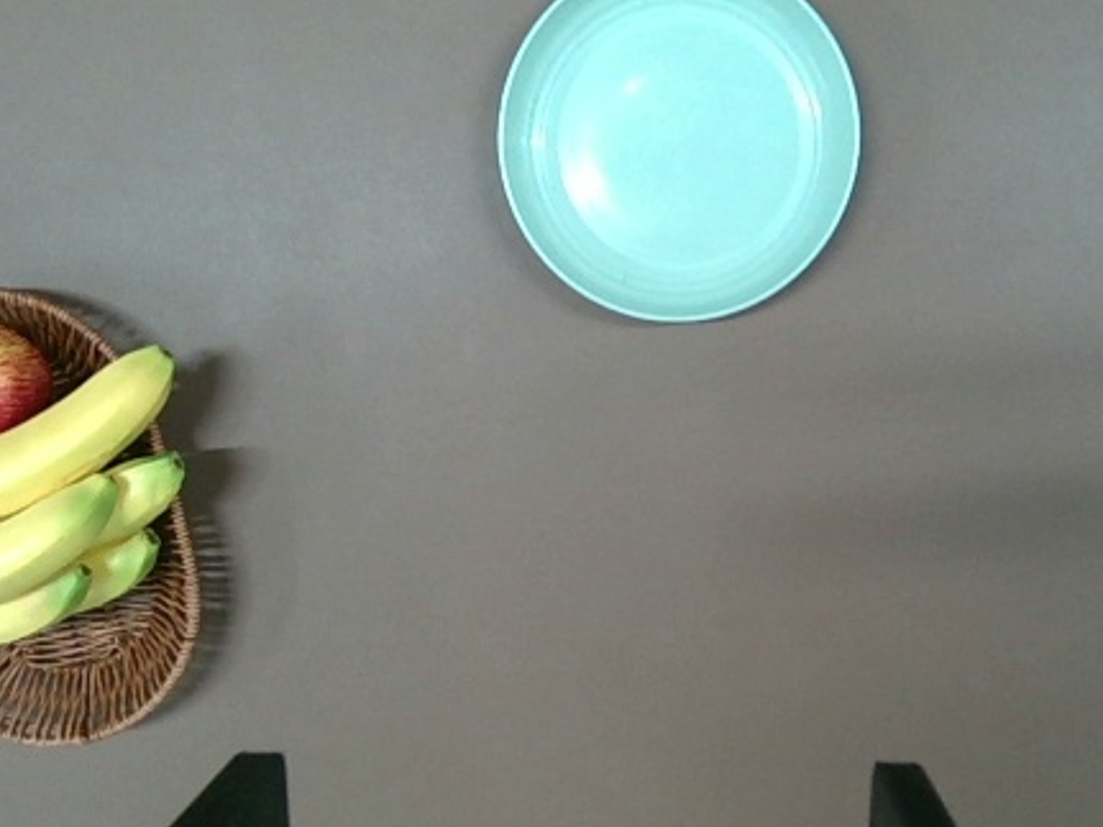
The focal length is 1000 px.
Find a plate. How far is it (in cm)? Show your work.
Pixel: (676, 111)
Edges: (500, 135), (858, 135)
Size in pixels = 858 - 500 = 358 px
Actual size: about 19.8 cm
Depth = focal length * actual size / size in pixels = 1000 * 19.8 / 358 = 55.3 cm
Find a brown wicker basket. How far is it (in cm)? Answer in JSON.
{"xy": [80, 682], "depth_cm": 61.7}
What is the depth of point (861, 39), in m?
0.558
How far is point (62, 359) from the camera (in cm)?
57.8
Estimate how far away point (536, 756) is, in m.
0.633
